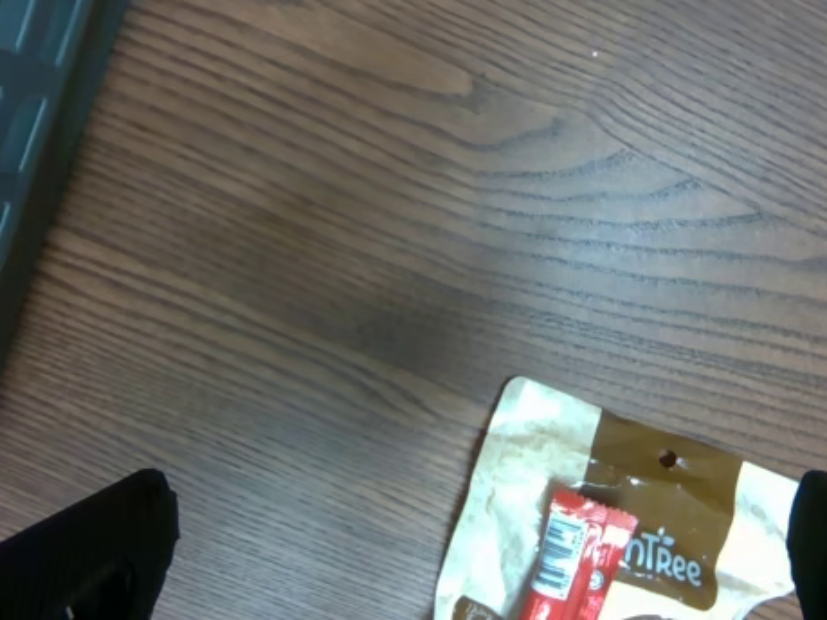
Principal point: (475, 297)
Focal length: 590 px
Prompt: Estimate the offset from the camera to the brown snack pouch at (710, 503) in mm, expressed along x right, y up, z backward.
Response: [104, -91, -256]

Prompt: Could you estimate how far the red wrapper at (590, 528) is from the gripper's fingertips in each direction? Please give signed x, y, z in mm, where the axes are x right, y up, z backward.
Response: [47, -57, -135]

